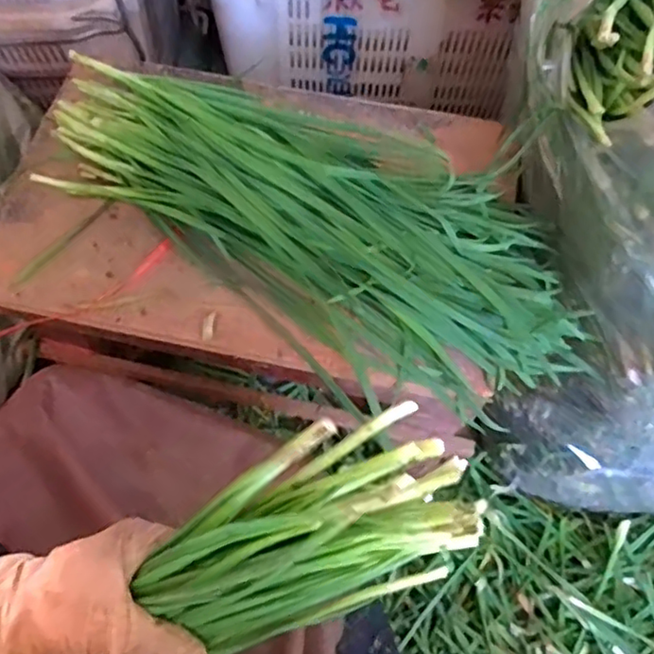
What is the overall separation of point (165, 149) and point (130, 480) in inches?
11.04

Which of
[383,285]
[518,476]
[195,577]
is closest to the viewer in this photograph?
[195,577]

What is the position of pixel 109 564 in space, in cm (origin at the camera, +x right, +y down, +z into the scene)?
(-10.7, 11.7, 30.2)

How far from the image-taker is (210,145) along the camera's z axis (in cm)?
53.0

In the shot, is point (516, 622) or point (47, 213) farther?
point (516, 622)

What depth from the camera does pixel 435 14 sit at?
0.837 m

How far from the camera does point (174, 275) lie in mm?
568

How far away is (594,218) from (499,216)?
11.4cm

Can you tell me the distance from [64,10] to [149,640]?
2.332ft

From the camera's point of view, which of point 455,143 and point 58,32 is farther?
point 58,32

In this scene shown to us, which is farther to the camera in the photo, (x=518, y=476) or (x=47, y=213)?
(x=518, y=476)

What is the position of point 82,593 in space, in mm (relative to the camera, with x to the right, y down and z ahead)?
(-116, 126, 291)

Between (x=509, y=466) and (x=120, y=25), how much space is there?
72.0cm

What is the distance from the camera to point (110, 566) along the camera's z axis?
0.302 m

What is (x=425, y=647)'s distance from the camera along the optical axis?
703mm

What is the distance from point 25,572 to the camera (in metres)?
0.294

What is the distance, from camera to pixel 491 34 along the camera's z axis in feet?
2.815

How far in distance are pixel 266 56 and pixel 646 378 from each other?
704 mm

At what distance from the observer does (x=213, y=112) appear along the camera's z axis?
54.5cm

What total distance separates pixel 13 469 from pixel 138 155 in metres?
0.278

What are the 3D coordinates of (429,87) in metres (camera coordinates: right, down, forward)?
(0.158, -0.370, 0.951)

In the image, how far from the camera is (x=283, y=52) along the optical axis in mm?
898

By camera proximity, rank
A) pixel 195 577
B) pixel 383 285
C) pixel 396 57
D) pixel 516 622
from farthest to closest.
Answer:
1. pixel 396 57
2. pixel 516 622
3. pixel 383 285
4. pixel 195 577
